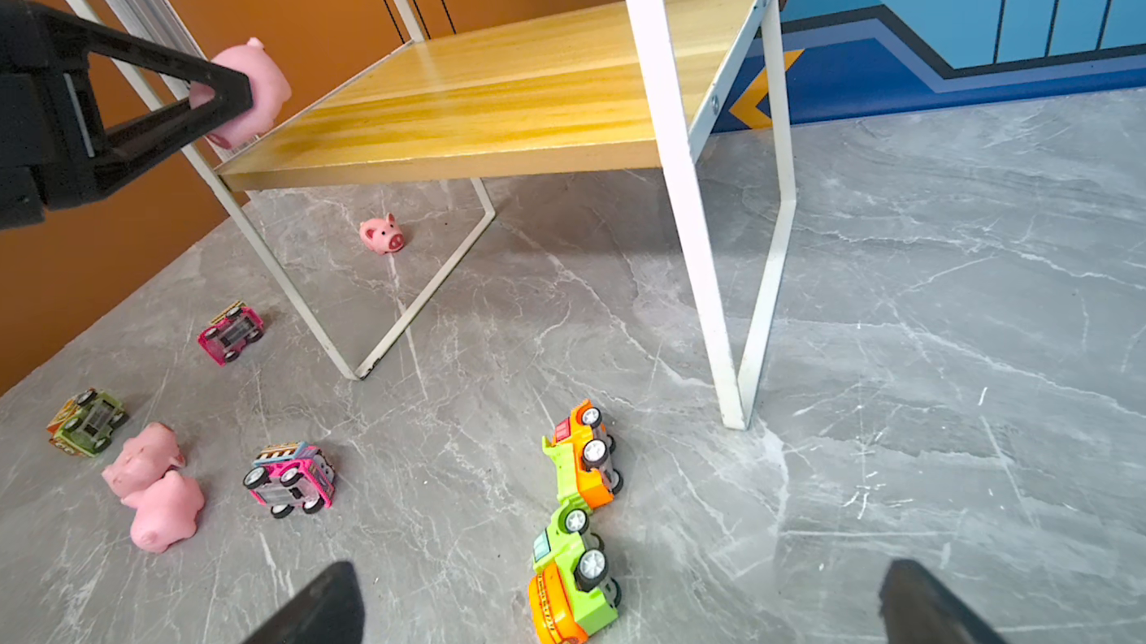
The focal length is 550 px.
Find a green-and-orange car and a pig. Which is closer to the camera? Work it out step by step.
Green-and-orange car: at (571, 589), depth ≈ 22.8 cm
Pig: at (171, 502), depth ≈ 33.2 cm
Depths: 22.8 < 33.2
Closer to the camera: green-and-orange car
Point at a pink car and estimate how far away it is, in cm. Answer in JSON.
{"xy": [290, 478], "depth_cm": 31.1}
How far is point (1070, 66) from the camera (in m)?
0.467
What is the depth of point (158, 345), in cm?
52.5
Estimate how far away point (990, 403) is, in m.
0.268
